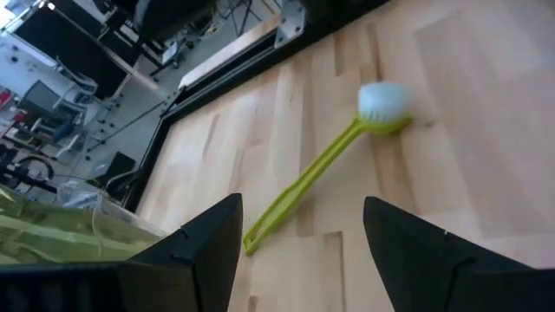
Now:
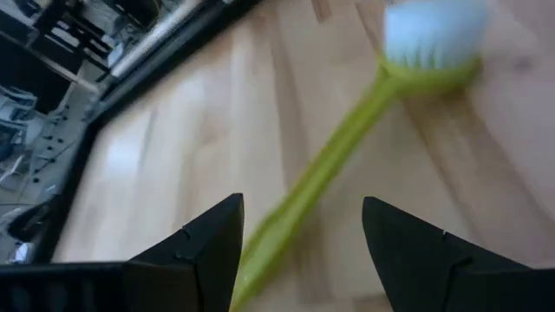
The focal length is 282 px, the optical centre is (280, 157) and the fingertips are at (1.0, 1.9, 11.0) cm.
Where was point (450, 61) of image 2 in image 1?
[391, 119]
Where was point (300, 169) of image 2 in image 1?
[308, 165]
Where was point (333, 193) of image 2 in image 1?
[322, 179]
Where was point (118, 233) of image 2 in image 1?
[186, 200]
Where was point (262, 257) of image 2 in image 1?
[279, 211]
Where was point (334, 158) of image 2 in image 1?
[324, 161]
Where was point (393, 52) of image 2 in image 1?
[361, 111]
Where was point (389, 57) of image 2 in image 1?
[360, 113]
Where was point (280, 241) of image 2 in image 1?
[292, 201]
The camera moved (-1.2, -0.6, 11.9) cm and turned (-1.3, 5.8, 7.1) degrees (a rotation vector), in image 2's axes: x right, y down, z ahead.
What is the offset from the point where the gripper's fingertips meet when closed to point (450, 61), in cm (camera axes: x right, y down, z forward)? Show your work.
Match in image 1: (391, 119)
Lens distortion: small
Corrected for the turn = (391, 119) rotated by (1.3, -5.8, -7.1) degrees = (354, 103)
Shift in x = 354 - 450 = -96 px
Pixels from centre = 354 - 280 = 74 px
Depth = (focal length * move right - pixels from centre * move ahead) / shift = (282 * (-1.2) - 74 * 11.9) / (-96) = (-338.4 - 880.6) / (-96) = -1219 / (-96) = 12.7 cm
Right of the camera ~ 7.8 cm
Down from the camera ~ -4.4 cm
From the fingertips = (right, down, depth) - fingertips = (7.8, -4.4, 12.7) - (1.0, 1.9, 11.0) = (6.8, -6.3, 1.7) cm
Between the fingers? no
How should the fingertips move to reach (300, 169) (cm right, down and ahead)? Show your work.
Match in image 1: (308, 165)
Lens distortion: small
Corrected for the turn = (308, 165) rotated by (1.3, -5.8, -7.1) degrees = (280, 157)
Shift in x = 280 - 300 = -20 px
Pixels from centre = 280 - 280 = 0 px
Depth = (focal length * move right - pixels from centre * move ahead) / shift = (282 * (-1.2) - 0 * 11.9) / (-20) = (-338.4 - 0) / (-20) = -338.4 / (-20) = 16.9 cm
Right of the camera = (x - centre x) * depth / focal length = (300 - 280) * 16.9 / 282 = 1.2 cm
Down from the camera = (y - centre y) * depth / focal length = (169 - 157) * 16.9 / 282 = 0.7 cm
From the fingertips = (right, down, depth) - fingertips = (1.2, 0.7, 16.9) - (1.0, 1.9, 11.0) = (0.2, -1.2, 5.9) cm
Between the fingers? no
